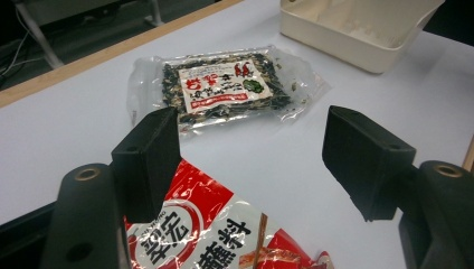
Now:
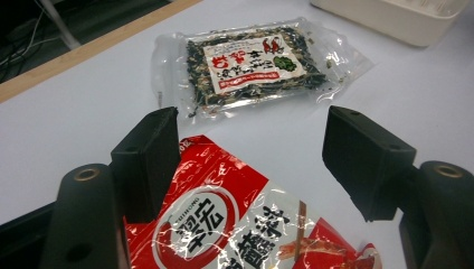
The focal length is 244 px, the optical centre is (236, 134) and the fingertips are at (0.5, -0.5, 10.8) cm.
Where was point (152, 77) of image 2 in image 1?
[128, 97]
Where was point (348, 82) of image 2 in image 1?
[309, 103]
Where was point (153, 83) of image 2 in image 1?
[129, 103]
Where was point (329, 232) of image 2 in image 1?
[286, 242]
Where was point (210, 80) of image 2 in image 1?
[183, 100]
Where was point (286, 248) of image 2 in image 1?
[246, 257]
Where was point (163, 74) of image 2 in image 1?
[139, 94]
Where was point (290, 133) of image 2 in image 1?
[255, 150]
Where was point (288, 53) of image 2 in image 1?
[257, 76]
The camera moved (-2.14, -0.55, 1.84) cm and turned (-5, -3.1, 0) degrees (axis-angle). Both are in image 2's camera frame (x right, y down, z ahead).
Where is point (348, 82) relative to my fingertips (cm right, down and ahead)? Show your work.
In image 1: (309, 103)
Lens distortion: small
Corrected for the turn = (309, 103) rotated by (5, 3.1, 0) degrees = (325, 80)
Disparity in x = 325 - 348 = -23 px
Pixels from centre = 325 - 236 = 89 px
Depth = (focal length · move right - pixels from centre · move ahead) / disparity = (244 · (-2.14) - 89 · 1.84) / (-23) = (-522.16 - 163.76) / (-23) = -685.92 / (-23) = 29.8 cm
Right of the camera ≈ 13.7 cm
Down from the camera ≈ -6.5 cm
Offset = (right, down, depth) - fingertips = (13.7, -6.5, 29.8) - (0.5, -0.5, 10.8) = (13.2, -6.0, 19.0) cm
Would the fingertips close on that exact spot? no
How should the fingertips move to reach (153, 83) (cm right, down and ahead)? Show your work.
In image 1: (129, 103)
Lens distortion: small, but the parallax is too slight for a reliable depth
Depth by eye ≈ 31.9 cm
Right of the camera = (x - centre x) · depth / focal length = (153 - 236) · 31.9 / 244 = -10.9 cm
Down from the camera = (y - centre y) · depth / focal length = (83 - 134) · 31.9 / 244 = -6.7 cm
Offset = (right, down, depth) - fingertips = (-10.9, -6.7, 31.9) - (0.5, -0.5, 10.8) = (-11.4, -6.2, 21.1) cm
Would the fingertips close on that exact spot? no
